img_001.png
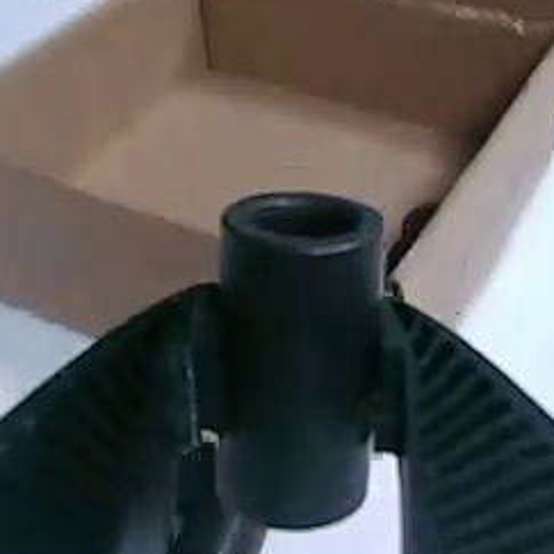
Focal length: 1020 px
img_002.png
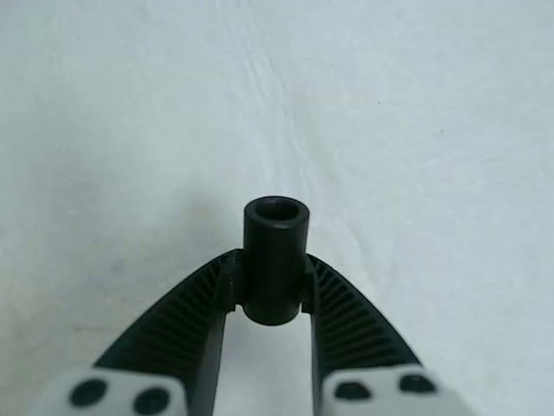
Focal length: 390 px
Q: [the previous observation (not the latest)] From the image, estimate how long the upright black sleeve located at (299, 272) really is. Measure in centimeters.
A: 4 cm.
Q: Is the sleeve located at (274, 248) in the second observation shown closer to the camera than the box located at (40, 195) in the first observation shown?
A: Yep.
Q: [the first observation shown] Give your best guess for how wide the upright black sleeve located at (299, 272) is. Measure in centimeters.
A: 2 cm.
